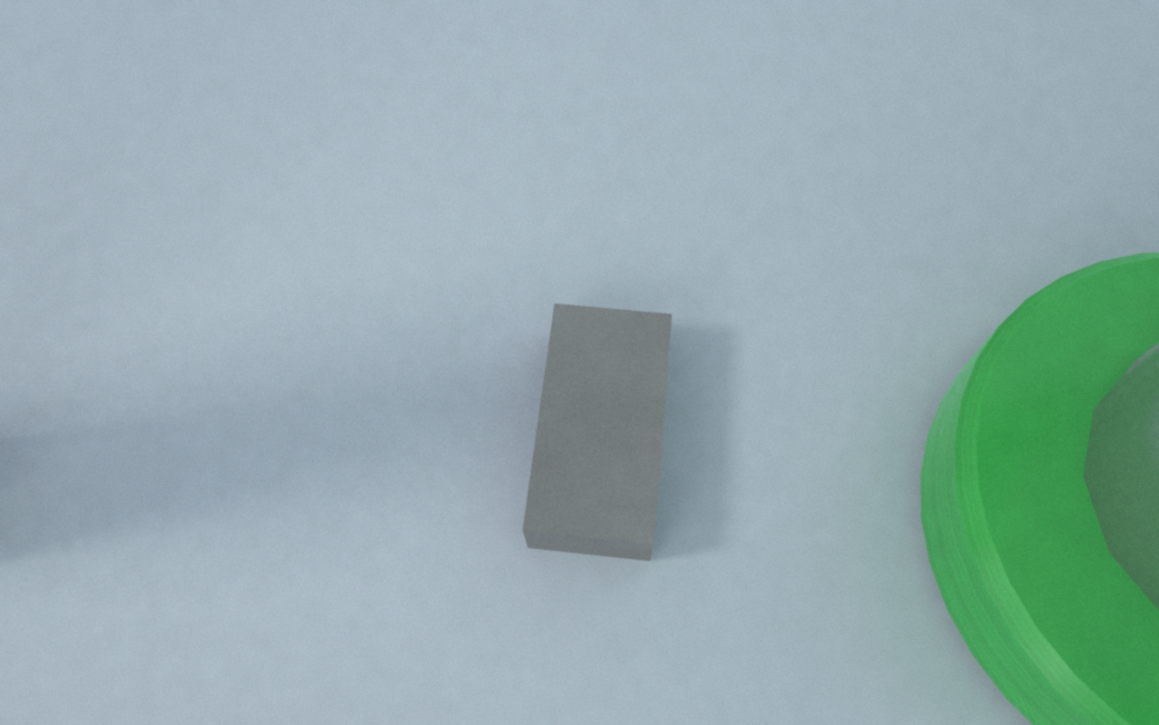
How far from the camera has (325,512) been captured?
259 millimetres

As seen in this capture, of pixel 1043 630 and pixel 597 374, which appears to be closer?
pixel 1043 630

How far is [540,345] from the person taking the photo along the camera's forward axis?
28.0cm

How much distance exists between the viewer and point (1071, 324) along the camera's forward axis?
240mm

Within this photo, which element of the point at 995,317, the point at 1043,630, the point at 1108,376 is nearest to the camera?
the point at 1043,630

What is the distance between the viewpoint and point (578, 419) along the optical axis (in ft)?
0.816

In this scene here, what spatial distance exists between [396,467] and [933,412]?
156 mm

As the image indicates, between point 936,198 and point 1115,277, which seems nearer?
point 1115,277

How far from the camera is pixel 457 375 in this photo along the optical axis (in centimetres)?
27.6

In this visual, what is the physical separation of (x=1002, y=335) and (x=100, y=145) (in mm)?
292

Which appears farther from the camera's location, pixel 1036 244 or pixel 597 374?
pixel 1036 244

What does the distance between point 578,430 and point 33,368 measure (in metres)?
0.169

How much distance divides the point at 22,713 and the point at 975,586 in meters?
0.242

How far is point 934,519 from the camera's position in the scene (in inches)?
9.48

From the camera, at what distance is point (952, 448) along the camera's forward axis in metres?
0.233

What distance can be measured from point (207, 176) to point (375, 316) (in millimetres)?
81

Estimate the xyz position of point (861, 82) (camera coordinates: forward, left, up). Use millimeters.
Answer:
(320, -98, 97)

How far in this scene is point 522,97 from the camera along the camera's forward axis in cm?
32.0

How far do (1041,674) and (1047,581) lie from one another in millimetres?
21

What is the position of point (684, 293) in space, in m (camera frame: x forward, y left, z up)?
(0.286, -0.032, 0.022)

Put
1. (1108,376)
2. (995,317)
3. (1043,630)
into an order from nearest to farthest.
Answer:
(1043,630)
(1108,376)
(995,317)

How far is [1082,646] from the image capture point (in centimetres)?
20.6

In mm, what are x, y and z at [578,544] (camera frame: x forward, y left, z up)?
(243, 0, -48)
